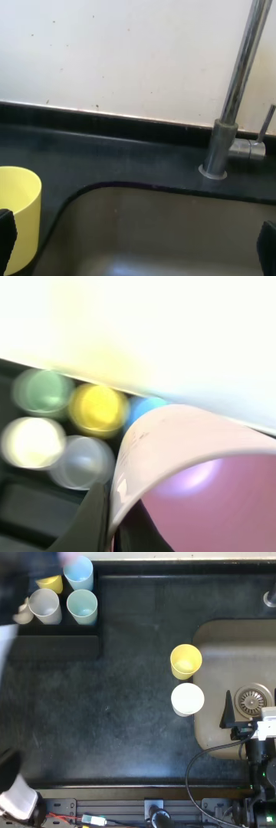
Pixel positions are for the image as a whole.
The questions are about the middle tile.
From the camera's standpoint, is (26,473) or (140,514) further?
(26,473)

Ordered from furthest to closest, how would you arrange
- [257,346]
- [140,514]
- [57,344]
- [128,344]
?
1. [57,344]
2. [128,344]
3. [257,346]
4. [140,514]

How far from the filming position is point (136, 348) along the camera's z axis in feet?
1.184

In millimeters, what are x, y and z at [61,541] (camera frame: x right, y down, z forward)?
(-19, 32, 65)

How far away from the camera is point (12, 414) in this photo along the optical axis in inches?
18.38

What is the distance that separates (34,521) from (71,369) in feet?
0.829

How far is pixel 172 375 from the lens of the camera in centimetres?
39.9

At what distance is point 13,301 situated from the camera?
0.329 meters

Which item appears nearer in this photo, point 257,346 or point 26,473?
point 257,346

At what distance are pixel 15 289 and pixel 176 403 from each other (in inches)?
11.64

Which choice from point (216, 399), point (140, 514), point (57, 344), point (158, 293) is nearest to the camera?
point (140, 514)

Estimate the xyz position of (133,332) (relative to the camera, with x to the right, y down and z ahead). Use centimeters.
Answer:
(-0.6, -9.9, 33.5)

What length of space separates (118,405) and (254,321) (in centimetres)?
20.6

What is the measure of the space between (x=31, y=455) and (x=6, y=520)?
126 mm

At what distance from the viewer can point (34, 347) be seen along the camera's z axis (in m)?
0.409

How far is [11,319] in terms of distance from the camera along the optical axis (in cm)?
36.0

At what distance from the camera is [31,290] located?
0.309 m

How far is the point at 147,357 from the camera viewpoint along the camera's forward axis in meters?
0.373

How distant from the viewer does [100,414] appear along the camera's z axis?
0.408 m

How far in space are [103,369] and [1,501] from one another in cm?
26.9

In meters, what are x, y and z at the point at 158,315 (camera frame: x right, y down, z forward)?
(0.021, -0.110, 0.308)

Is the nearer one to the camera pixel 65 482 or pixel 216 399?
pixel 65 482

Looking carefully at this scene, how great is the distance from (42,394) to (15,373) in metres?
0.109
